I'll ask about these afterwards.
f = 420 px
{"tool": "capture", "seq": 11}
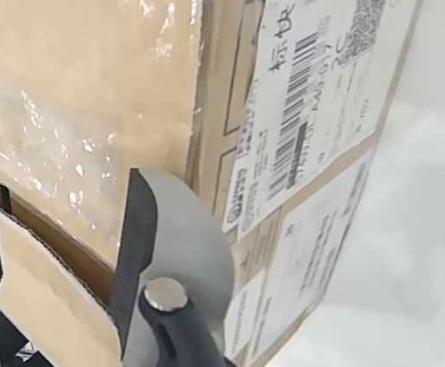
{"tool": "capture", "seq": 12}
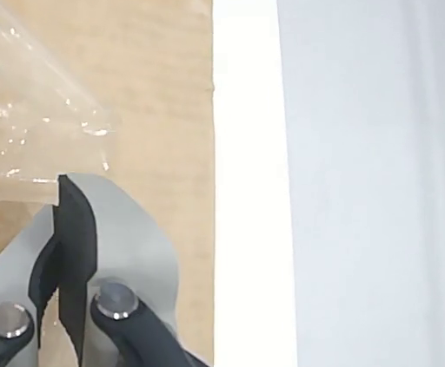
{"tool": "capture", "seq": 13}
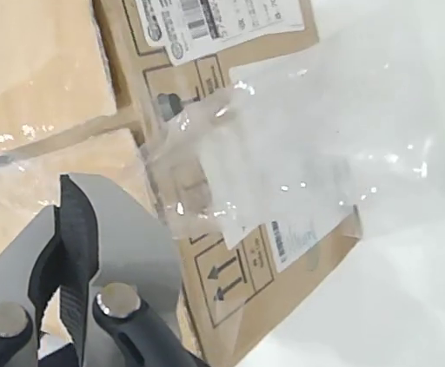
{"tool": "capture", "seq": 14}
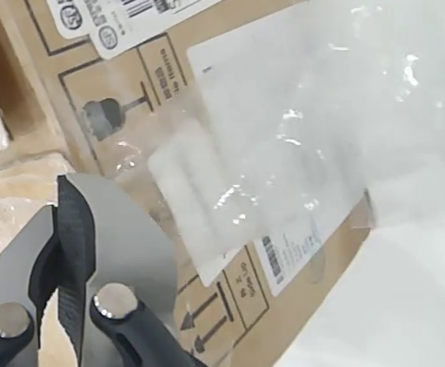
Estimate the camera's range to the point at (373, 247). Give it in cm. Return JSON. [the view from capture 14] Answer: {"estimate_cm": 26.9}
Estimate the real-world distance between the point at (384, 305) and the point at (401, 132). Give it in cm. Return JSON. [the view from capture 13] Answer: {"estimate_cm": 11.5}
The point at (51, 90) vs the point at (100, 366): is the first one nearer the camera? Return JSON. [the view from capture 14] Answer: {"estimate": false}
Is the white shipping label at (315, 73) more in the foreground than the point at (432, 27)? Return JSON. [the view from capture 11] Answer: {"estimate": true}
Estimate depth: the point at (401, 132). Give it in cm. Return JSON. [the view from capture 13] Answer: {"estimate_cm": 27.6}
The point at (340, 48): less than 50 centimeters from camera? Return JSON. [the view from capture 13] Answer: {"estimate": true}
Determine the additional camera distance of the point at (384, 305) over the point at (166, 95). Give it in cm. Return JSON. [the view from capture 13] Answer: {"estimate_cm": 15.5}
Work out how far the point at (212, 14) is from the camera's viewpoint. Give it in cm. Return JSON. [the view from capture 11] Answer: {"estimate_cm": 9.7}
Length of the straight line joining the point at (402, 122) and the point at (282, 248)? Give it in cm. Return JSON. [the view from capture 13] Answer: {"estimate_cm": 10.8}
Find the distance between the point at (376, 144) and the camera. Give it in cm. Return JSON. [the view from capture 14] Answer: {"estimate_cm": 24.0}
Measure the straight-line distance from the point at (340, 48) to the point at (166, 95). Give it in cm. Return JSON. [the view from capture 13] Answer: {"estimate_cm": 15.0}
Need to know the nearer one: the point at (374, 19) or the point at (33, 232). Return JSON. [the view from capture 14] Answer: {"estimate": "point at (33, 232)"}
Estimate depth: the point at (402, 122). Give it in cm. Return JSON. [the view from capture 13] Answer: {"estimate_cm": 27.3}
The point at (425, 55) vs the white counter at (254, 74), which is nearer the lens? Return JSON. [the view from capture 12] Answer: {"estimate": "white counter at (254, 74)"}
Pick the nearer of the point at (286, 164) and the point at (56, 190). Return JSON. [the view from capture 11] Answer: {"estimate": "point at (56, 190)"}
